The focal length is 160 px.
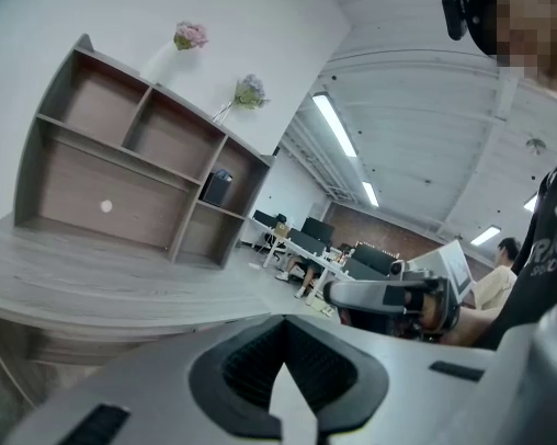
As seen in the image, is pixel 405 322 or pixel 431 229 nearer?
pixel 405 322

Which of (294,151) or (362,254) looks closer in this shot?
(362,254)

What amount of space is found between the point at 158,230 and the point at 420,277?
803mm

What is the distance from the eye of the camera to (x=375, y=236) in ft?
15.189

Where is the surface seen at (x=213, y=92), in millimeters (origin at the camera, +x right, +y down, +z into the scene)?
(-276, -558, 593)

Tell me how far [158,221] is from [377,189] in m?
4.410

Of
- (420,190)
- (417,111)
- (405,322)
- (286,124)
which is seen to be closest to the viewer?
(405,322)

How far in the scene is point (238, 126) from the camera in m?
0.724

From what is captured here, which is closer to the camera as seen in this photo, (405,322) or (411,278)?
(405,322)

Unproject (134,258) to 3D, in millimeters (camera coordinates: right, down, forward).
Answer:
(-489, 111, 452)

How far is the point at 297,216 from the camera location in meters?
4.966

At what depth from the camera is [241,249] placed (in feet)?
11.700

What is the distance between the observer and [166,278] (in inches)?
17.87

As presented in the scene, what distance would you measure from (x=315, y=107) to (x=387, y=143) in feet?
4.078

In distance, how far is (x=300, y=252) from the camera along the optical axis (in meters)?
2.649

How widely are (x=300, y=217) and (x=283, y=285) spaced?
9.026 ft

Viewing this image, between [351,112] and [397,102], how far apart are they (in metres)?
0.689

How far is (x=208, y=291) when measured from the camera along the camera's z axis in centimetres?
51.7

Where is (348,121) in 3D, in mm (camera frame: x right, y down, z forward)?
(1054, -1583, 2259)

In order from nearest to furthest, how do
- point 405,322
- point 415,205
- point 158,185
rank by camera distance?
point 405,322, point 158,185, point 415,205

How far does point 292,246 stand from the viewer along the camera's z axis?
2.781 meters

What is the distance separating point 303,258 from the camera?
2959mm

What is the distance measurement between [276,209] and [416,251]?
4146 millimetres
